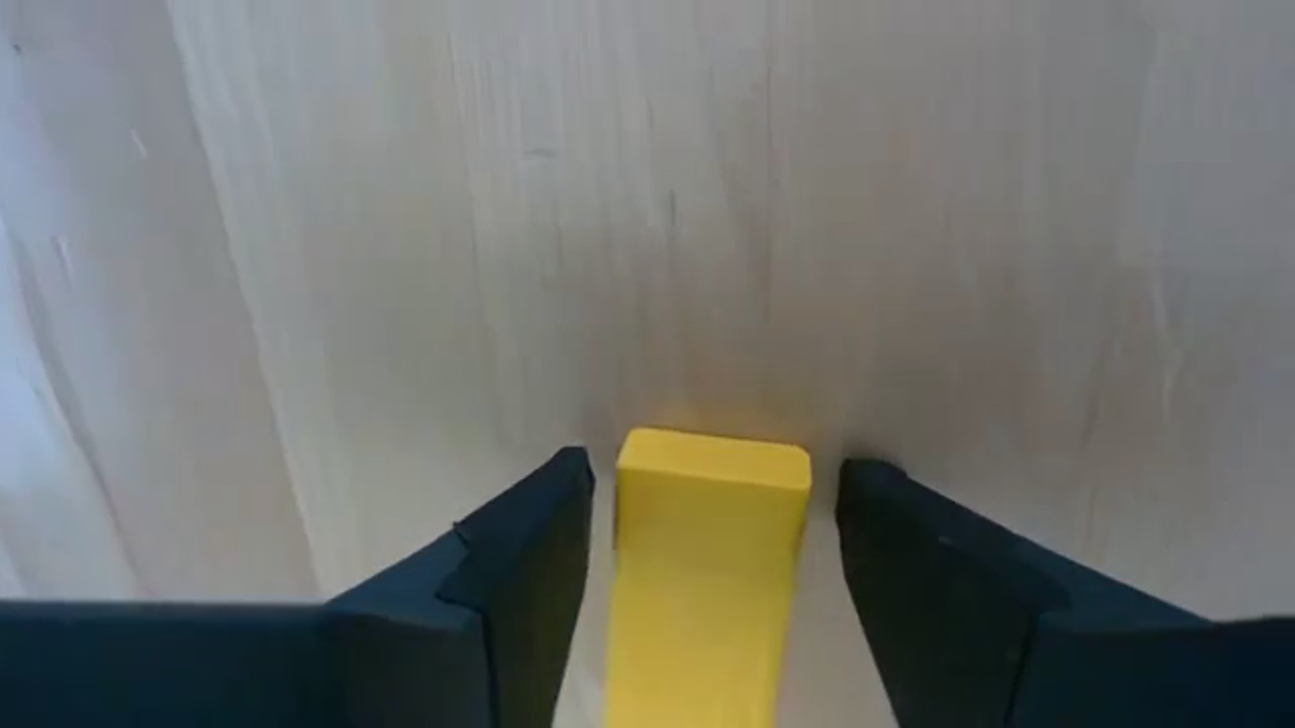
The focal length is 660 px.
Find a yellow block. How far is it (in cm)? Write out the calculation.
Position in the image: (713, 492)
Edges: (616, 577), (792, 586)
Apparent span = √((792 - 616)² + (586 - 577)²) = 176 px
Actual span ≈ 2.5 cm
Depth = focal length · actual span / apparent span = 660 · 2.5 / 176 = 9.4 cm
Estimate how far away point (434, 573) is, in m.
0.07
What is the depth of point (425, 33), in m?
0.10
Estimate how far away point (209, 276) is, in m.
0.12
